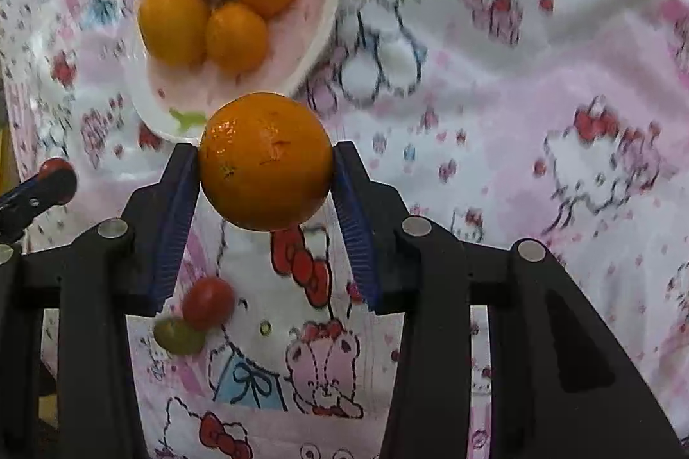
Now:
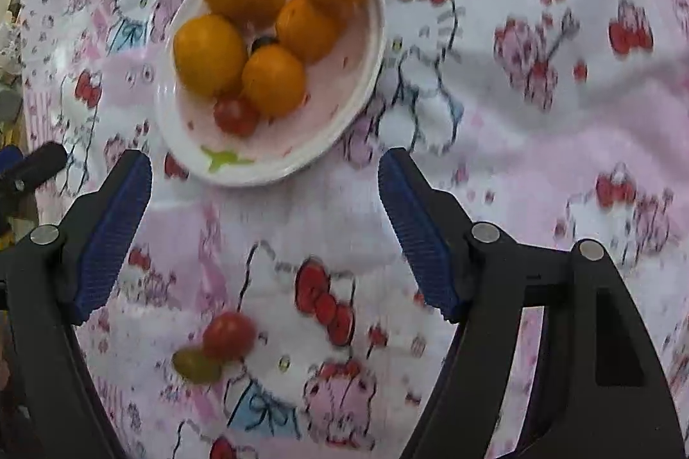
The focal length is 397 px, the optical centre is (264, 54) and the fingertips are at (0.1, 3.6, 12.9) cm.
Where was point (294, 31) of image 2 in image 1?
out of view
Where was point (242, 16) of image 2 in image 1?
out of view
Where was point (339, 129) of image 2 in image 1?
[299, 77]
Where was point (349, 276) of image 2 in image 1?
[323, 230]
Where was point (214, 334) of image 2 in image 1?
[195, 303]
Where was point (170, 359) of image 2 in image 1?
[152, 333]
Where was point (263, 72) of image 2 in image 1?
[225, 31]
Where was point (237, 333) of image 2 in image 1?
[217, 300]
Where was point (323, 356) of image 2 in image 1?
[303, 318]
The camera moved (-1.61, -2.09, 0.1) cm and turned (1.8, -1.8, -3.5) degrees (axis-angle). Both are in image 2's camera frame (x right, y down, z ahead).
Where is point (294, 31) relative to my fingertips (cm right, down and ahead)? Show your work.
Same point in image 1: out of view, so can't triangulate
Depth ≈ 25.6 cm
Right of the camera = (x − centre x) × depth ÷ focal length = (294 − 264) × 25.6 ÷ 397 = 1.9 cm
Down from the camera = (y − centre y) × depth ÷ focal length = (31 − 54) × 25.6 ÷ 397 = -1.5 cm
Offset = (right, down, depth) − fingertips = (1.9, -1.5, 25.6) − (0.1, 3.6, 12.9) = (1.8, -5.1, 12.7) cm
If I closed now, would that point be between the fingertips? no
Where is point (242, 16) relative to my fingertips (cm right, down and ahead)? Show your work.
Same point in image 1: out of view, so can't triangulate
Depth ≈ 29.5 cm
Right of the camera = (x − centre x) × depth ÷ focal length = (242 − 264) × 29.5 ÷ 397 = -1.6 cm
Down from the camera = (y − centre y) × depth ÷ focal length = (16 − 54) × 29.5 ÷ 397 = -2.8 cm
Offset = (right, down, depth) − fingertips = (-1.6, -2.8, 29.5) − (0.1, 3.6, 12.9) = (-1.7, -6.4, 16.6) cm
If I closed now, would that point be between the fingertips? no
